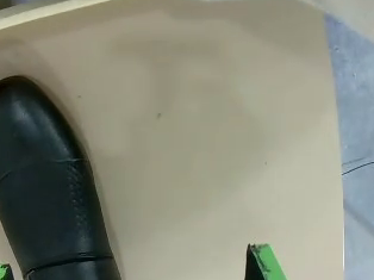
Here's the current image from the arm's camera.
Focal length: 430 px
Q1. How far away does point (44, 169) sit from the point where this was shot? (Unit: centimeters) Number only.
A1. 30.5

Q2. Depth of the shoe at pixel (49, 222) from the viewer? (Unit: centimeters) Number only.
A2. 30.2

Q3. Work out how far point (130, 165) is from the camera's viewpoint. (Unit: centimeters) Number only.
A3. 37.1

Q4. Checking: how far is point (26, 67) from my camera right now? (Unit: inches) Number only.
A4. 12.7

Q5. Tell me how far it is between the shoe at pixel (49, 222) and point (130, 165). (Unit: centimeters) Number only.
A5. 9.4

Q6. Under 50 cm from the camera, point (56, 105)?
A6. yes

